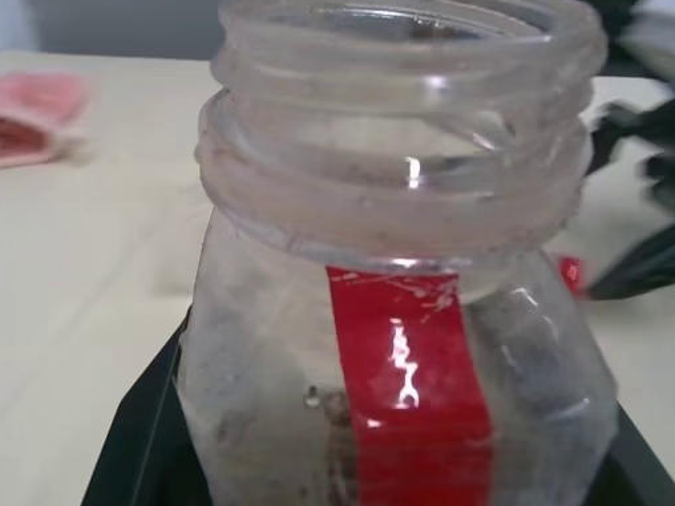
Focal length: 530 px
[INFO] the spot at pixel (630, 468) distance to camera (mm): 67
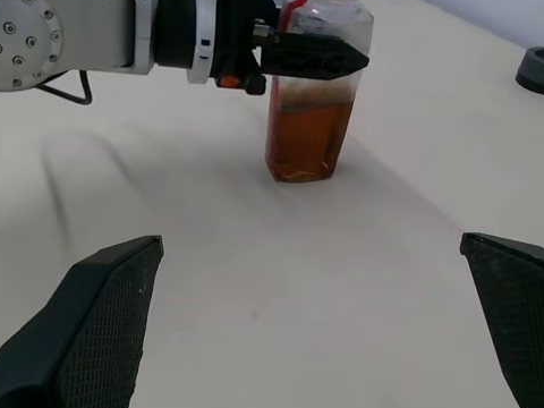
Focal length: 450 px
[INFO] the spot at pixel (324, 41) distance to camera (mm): 286
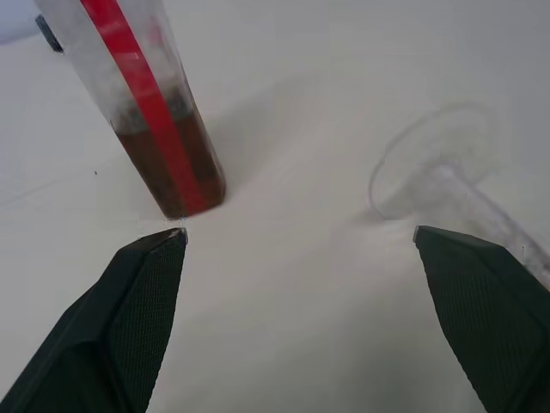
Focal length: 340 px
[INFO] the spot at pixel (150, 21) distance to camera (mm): 132
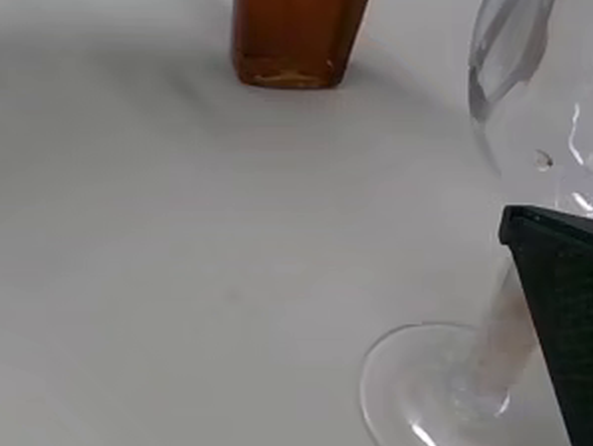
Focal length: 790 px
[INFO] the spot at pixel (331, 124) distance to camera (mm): 356
